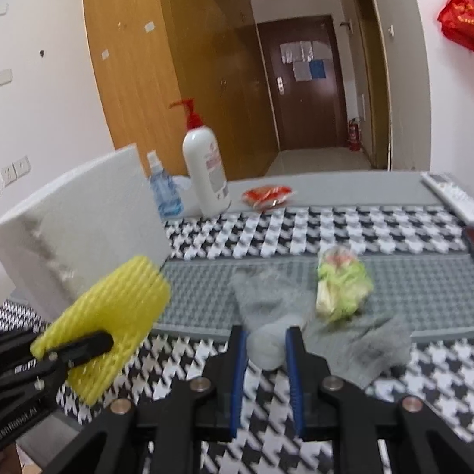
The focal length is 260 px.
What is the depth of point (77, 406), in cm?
17.4
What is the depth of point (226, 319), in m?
0.242
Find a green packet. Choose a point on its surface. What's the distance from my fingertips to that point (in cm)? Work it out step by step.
Where the fingertips would meet: pixel (267, 338), depth ≈ 12.9 cm
Green packet: pixel (344, 284), depth ≈ 20.5 cm
Ahead = object depth − fingertip depth = 20.5 − 12.9 = 7.6 cm
Right of the fingertips ≈ 6.3 cm
Down from the fingertips ≈ -2.1 cm
Straight-line distance = √(ahead² + right² + down²) = √(7.6² + 6.3² + (-2.1)²) = 10.1 cm
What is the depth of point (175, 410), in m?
0.065
